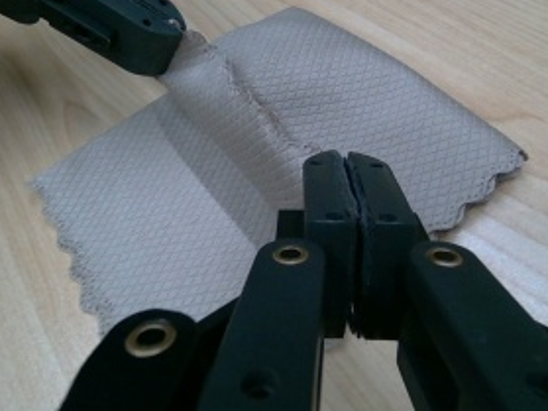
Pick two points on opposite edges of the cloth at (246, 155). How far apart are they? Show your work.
Real span ≈ 15.0 cm
Opposite edges: (56, 225), (434, 88)
Span in the image = sqrt((434 - 56)^2 + (225 - 88)^2) = 402 px
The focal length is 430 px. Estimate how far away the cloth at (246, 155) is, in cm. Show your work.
Depth = focal length * real span / span in the image = 430 * 15.0 / 402 = 16.0 cm
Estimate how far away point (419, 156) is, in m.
0.137
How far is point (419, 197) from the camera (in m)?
0.129
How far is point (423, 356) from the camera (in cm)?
6.9
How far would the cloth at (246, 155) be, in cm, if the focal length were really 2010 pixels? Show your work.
Depth = focal length * real span / span in the image = 2010 * 15.0 / 402 = 75.0 cm
